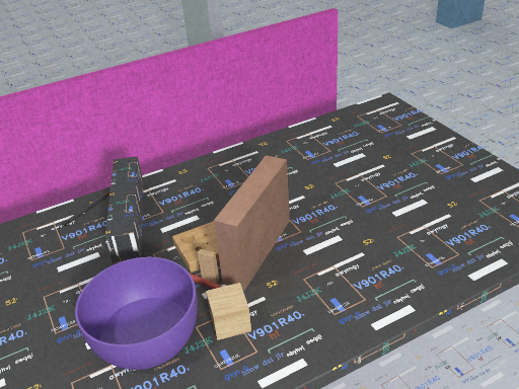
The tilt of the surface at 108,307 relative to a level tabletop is 65°.
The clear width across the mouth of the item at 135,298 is 6.3 in.
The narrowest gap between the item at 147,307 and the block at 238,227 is 2.3 in.
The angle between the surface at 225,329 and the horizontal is 90°.
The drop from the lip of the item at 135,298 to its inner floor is 2.7 in.
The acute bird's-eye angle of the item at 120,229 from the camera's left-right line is 82°.
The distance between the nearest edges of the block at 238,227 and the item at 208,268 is 0.4 in.
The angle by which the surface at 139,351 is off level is 88°.
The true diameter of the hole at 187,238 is 0.9 in.
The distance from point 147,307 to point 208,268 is 4.3 in.
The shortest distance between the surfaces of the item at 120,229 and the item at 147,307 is 2.7 in.
